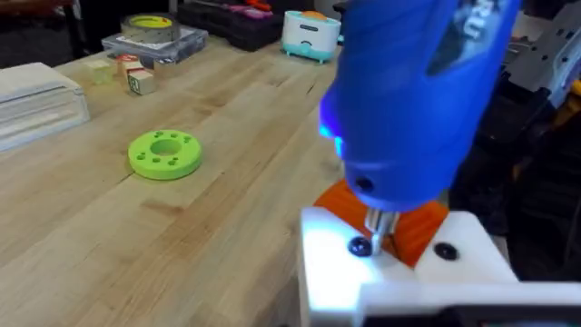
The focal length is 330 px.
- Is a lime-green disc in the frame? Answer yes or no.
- yes
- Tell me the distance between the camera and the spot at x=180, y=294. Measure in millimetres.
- About 291 millimetres from the camera.
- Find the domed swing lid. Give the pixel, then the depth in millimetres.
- I don't see any domed swing lid in this image.
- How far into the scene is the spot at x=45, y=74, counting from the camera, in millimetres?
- 461 millimetres, roughly.
